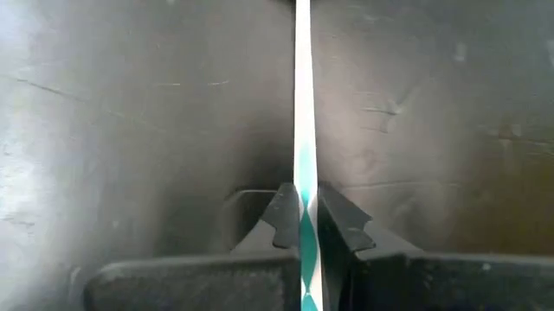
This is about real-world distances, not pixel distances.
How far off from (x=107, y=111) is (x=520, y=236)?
18.3 cm

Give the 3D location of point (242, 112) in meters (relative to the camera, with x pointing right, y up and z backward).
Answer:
(-0.014, 0.018, -0.116)

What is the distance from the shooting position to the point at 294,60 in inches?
4.59

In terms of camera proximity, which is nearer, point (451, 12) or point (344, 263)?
point (344, 263)

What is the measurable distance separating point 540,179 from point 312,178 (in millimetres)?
99

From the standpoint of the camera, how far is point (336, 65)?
11.7 centimetres

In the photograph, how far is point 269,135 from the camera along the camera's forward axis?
4.59 inches

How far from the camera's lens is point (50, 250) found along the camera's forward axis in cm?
11.6

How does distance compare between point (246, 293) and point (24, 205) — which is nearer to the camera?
point (246, 293)

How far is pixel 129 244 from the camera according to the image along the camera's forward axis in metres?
0.116

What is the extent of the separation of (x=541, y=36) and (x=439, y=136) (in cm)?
6.0

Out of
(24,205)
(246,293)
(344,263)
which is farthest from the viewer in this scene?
(24,205)

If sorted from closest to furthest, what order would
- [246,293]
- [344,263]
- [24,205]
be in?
[246,293] < [344,263] < [24,205]

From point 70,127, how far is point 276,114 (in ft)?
0.280

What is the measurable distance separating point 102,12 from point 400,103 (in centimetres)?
12.9

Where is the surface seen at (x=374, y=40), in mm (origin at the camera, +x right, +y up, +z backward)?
(41, 48, -117)

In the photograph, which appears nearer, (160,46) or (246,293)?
(246,293)

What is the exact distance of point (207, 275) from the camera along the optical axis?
35 millimetres

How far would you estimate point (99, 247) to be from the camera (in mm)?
116

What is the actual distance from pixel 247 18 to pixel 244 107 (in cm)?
3.7

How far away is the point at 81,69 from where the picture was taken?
0.379 ft

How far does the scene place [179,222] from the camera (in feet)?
0.381

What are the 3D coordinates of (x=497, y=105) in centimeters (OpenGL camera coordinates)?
(9.4, 2.1, -11.9)
